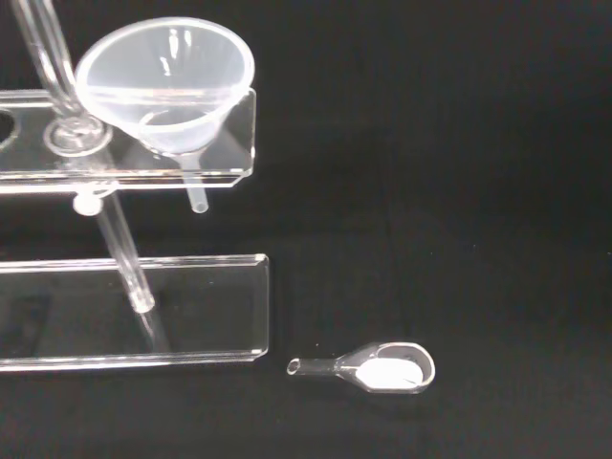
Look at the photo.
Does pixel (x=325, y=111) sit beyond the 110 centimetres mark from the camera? No.
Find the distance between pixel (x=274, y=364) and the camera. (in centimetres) Somewhere near 44.2 centimetres.
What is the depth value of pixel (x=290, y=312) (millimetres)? I'd say 472 millimetres.
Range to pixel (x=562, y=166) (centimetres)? Its depth is about 58.9 centimetres.
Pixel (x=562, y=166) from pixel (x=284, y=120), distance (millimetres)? approx 289 millimetres
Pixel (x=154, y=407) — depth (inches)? Pixel (x=154, y=407) sits about 16.5 inches away.
